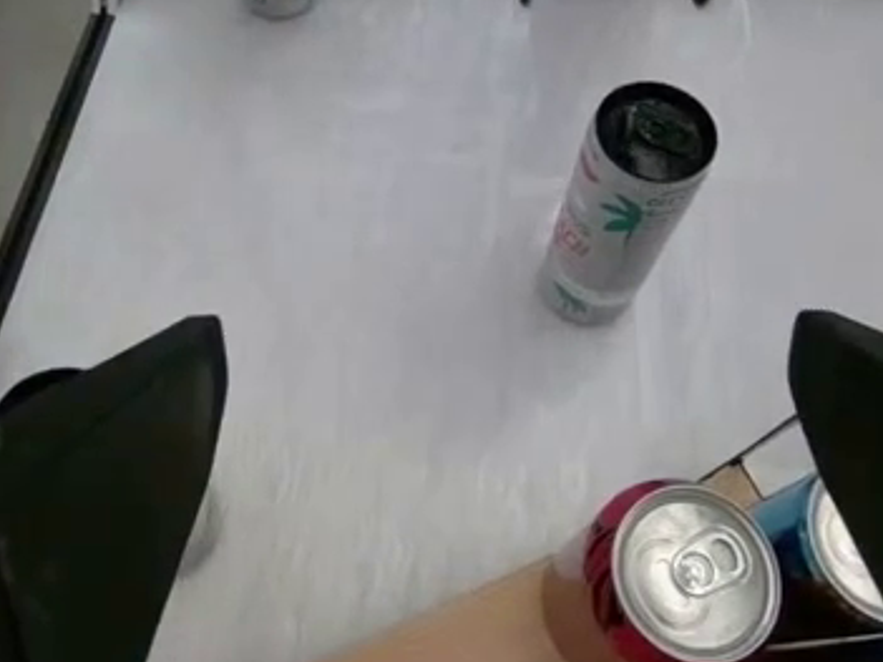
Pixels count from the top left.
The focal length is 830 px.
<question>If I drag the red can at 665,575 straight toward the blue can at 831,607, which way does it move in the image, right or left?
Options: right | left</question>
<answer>right</answer>
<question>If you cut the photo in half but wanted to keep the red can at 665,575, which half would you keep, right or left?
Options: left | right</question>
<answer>right</answer>
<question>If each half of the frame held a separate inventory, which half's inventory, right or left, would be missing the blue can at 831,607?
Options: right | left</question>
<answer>left</answer>
